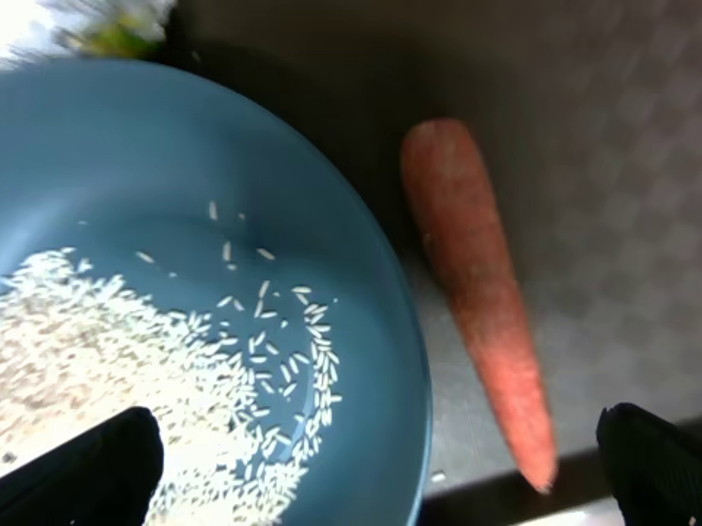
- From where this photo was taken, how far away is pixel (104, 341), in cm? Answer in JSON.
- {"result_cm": 18.7}
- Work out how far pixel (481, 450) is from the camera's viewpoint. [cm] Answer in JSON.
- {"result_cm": 17.6}
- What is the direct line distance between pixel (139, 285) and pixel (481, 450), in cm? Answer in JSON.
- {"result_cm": 14.5}
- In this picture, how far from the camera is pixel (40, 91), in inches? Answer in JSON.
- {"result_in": 5.7}
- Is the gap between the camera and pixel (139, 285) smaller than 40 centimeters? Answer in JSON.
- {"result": true}
